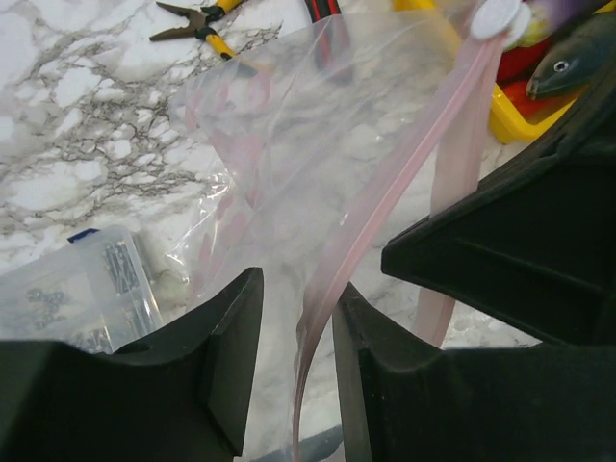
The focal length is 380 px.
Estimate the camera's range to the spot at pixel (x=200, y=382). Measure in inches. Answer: 2.4 inches
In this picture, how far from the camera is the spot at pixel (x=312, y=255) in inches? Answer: 15.0 inches
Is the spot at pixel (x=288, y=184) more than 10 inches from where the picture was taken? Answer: yes
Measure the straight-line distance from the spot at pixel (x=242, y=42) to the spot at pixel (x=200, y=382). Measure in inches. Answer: 17.2 inches
